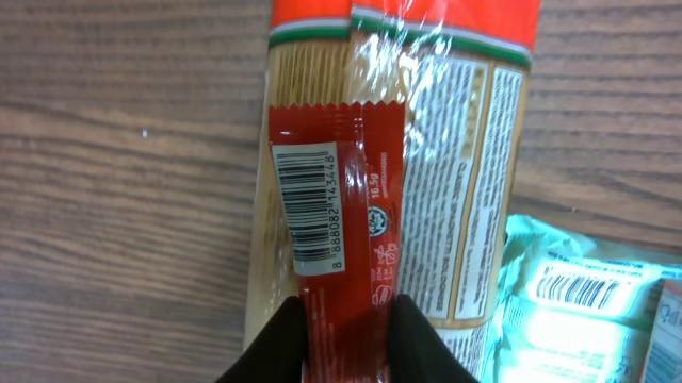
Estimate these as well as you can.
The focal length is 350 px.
At what distance from the camera does point 392,276 appear? 8.8 centimeters
Can you tell how far point 179,238 is from the camera? 13.7 centimeters
Please determine how far apart point 128,207 and point 137,251 are. 1.8 centimeters
Which has more distance from the camera: point 128,207 or point 484,236? point 128,207
Work out how far point 137,251 is from the camera's viewpoint. 13.8 centimeters
Find out if point 586,26 is farther than 7 centimeters from the camera yes
depth of point 192,330 14.1 centimeters
Can you measure point 586,26 to point 484,236? 8.9 centimeters
